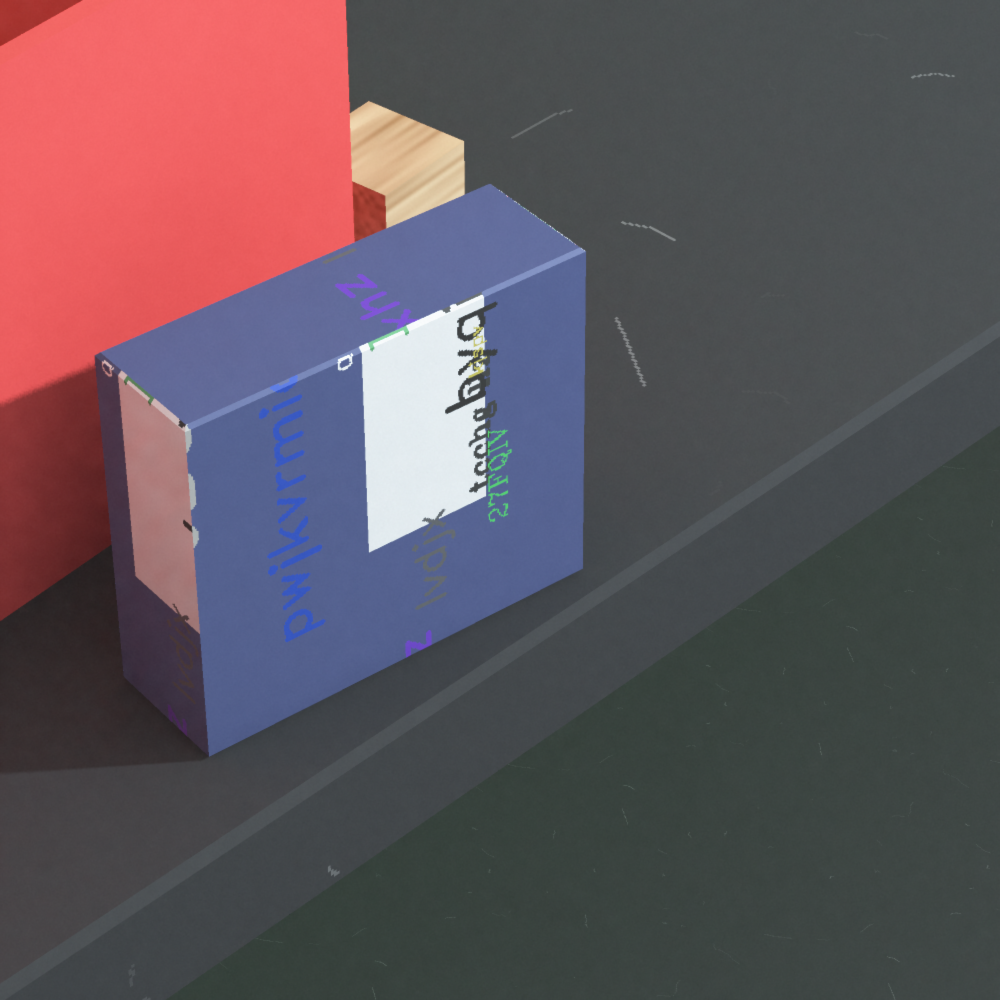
(1) What's the depth of the box at pixel (345, 463) in this frame (m)?
Solution: 0.672 meters
(2) What's the depth of the point at (9, 260) in this frame (m)?
Solution: 0.680 meters
(3) What's the depth of the point at (984, 974) in this frame (m)?
Solution: 1.656 meters
(4) What's the depth of the point at (407, 312) in this frame (m)?
Solution: 0.668 meters
(5) What's the depth of the point at (471, 232) in this frame (m)?
Solution: 0.688 meters
